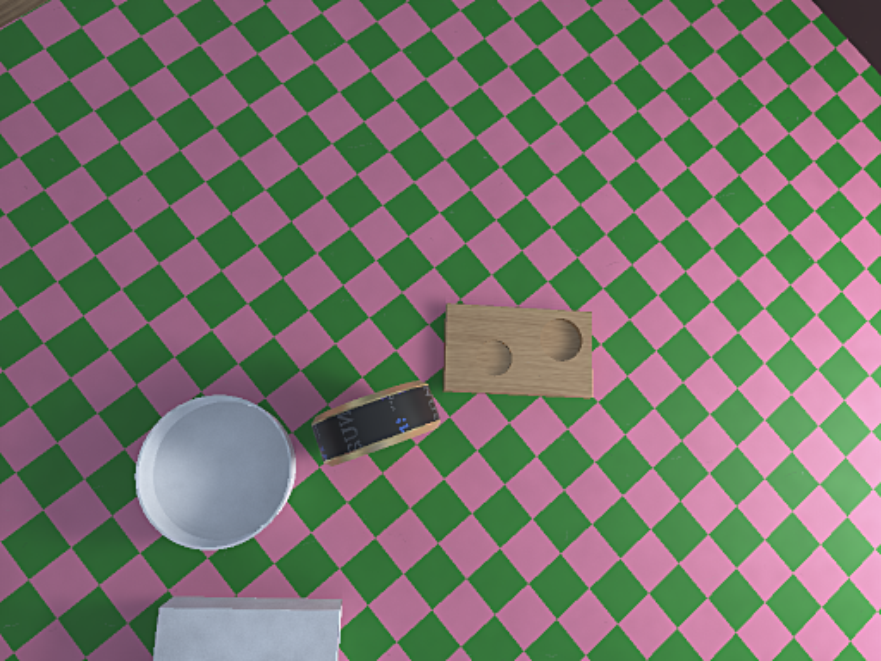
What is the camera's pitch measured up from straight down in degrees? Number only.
12

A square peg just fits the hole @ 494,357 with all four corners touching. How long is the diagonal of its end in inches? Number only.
1.1

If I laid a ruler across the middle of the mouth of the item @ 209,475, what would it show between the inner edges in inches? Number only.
3.9

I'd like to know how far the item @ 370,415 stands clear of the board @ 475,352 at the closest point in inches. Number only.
0.9

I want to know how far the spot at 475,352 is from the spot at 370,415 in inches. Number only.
4.8

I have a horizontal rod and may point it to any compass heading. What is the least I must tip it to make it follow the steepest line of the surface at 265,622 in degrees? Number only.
0

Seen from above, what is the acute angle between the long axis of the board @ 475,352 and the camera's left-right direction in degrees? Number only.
2

